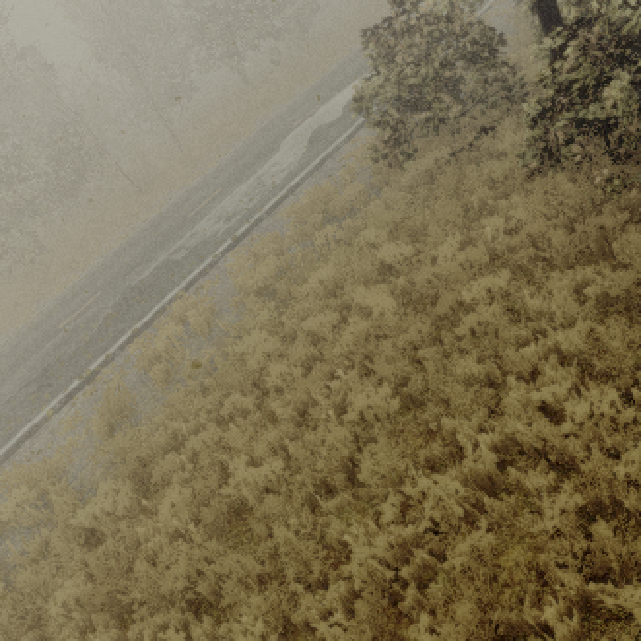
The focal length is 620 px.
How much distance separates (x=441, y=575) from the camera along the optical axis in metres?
5.84

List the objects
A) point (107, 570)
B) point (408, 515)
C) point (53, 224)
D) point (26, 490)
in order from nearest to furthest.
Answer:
point (408, 515) < point (107, 570) < point (26, 490) < point (53, 224)

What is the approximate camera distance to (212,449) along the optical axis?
851 cm

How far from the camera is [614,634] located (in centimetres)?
443

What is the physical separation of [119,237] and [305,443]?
646 inches

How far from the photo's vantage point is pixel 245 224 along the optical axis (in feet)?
49.7

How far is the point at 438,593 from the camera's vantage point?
5550mm

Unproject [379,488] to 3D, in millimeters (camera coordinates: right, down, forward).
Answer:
(546, 1668, 6499)

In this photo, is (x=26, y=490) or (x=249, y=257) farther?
(x=249, y=257)

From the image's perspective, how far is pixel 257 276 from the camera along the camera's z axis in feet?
37.7

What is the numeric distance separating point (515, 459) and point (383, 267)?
15.7ft

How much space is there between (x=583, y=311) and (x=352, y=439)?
9.53 feet

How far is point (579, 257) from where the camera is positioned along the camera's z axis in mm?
8303

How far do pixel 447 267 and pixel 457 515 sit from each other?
4104mm

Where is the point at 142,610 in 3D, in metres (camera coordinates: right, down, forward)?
(-1.90, 3.03, 6.49)

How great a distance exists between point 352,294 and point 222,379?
2.31m

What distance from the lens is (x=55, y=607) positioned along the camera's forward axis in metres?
7.10

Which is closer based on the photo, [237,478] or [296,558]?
[296,558]

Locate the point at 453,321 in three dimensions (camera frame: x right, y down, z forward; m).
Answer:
(1.65, -0.02, 8.36)

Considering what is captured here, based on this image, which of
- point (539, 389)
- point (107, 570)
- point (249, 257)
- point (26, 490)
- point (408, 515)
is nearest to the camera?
point (408, 515)

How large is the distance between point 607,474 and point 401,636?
84.7 inches

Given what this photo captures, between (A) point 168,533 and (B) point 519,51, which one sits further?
(B) point 519,51

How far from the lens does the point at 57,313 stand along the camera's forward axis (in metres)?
16.9
